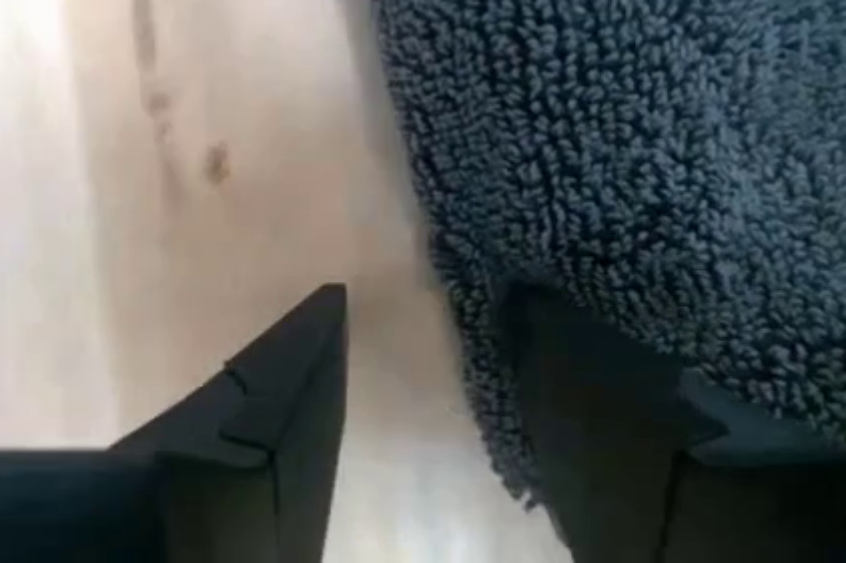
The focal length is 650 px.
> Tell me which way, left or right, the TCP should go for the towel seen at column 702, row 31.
To line up with the towel, the gripper must shift right.
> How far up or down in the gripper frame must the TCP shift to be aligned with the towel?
On the wrist cam picture, the towel is away from where the fingers aim, vertically, by 1.8 inches up.
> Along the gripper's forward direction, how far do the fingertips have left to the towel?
The approach-axis offset between the TCP and the towel is 0.6 inches.
